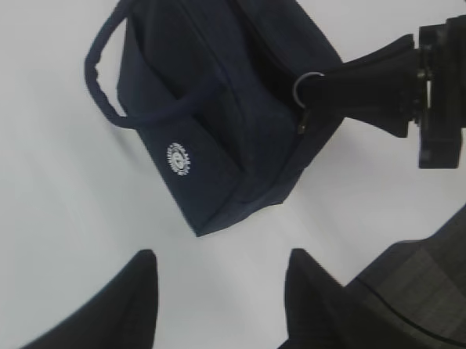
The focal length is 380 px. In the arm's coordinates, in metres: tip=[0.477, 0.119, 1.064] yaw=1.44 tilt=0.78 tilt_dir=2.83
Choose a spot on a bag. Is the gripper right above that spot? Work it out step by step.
Bag: at (212, 66)
Where the gripper would land: (165, 322)
Offset right in the picture ≈ 0.013 m
Offset up in the picture ≈ 0.171 m
Picture right, in the arm's axes = (cos(yaw), sin(yaw)) = (cos(1.44), sin(1.44)) = (0.130, 0.991)
Picture up, in the arm's axes = (-sin(yaw), cos(yaw)) = (-0.991, 0.130)
Move = offset right * picture right + offset up * picture up = 0.013 * (0.130, 0.991) + 0.171 * (-0.991, 0.130) = (-0.168, 0.035) m
Target = tip + move = (0.477, 0.119) + (-0.168, 0.035) = (0.309, 0.154) m
Length of the move = sqrt((-0.168)^2 + 0.035^2) = 0.172 m
Lined up (within 0.02 m)? 0.172 >= 0.02, so no
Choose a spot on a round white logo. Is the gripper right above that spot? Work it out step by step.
Round white logo: at (178, 158)
Where the gripper would land: (165, 322)
Offset right in the picture ≈ -0.002 m
Offset up in the picture ≈ 0.146 m
Picture right, in the arm's axes = (cos(yaw), sin(yaw)) = (cos(1.44), sin(1.44)) = (0.130, 0.991)
Picture up, in the arm's axes = (-sin(yaw), cos(yaw)) = (-0.991, 0.130)
Move = offset right * picture right + offset up * picture up = -0.002 * (0.130, 0.991) + 0.146 * (-0.991, 0.130) = (-0.145, 0.017) m
Target = tip + move = (0.477, 0.119) + (-0.145, 0.017) = (0.332, 0.136) m
Length of the move = sqrt((-0.145)^2 + 0.017^2) = 0.146 m
Lined up (within 0.02 m)? 0.146 >= 0.02, so no
